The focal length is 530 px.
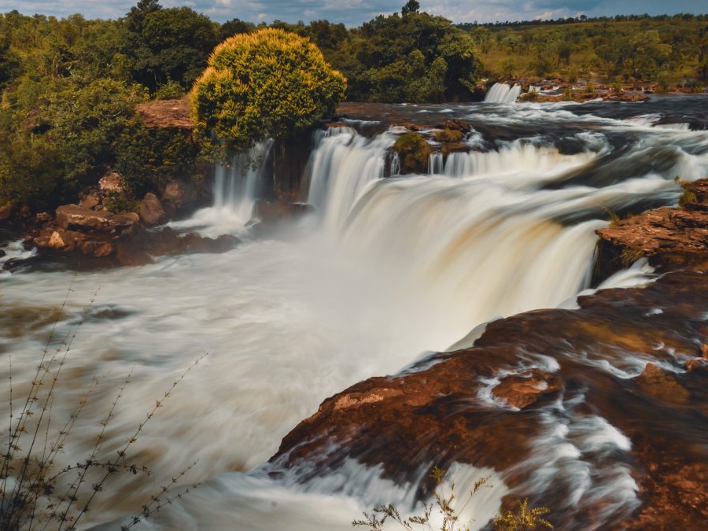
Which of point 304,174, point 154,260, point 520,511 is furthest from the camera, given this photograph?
point 304,174

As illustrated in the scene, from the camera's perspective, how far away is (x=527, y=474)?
19.5 feet

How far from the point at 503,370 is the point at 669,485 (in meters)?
2.69

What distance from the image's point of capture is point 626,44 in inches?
2326

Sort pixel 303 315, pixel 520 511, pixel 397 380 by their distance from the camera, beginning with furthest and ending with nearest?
1. pixel 303 315
2. pixel 397 380
3. pixel 520 511

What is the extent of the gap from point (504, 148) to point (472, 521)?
1921 centimetres

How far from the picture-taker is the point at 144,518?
22.1 ft

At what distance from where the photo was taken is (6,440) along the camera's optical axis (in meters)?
9.94

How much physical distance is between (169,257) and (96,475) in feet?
45.5

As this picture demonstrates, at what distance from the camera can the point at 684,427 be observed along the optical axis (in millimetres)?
6669

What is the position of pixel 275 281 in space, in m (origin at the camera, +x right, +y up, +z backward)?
(-2.87, -0.58, -19.68)

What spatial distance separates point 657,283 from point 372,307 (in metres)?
8.47

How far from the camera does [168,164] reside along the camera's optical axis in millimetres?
26769

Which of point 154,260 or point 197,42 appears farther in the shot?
point 197,42

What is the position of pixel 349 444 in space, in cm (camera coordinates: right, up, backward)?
(-6, -237, -710)

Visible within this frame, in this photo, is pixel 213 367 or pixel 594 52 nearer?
pixel 213 367

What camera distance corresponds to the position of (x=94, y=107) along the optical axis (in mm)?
27332

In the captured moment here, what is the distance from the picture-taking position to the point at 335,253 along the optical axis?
71.5ft

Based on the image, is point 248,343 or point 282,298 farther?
point 282,298

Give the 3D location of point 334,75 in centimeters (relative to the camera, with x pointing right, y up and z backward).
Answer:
(-96, 951, -2672)

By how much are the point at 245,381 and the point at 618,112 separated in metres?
28.1

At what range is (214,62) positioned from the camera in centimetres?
2553

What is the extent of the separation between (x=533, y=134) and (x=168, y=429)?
68.1ft
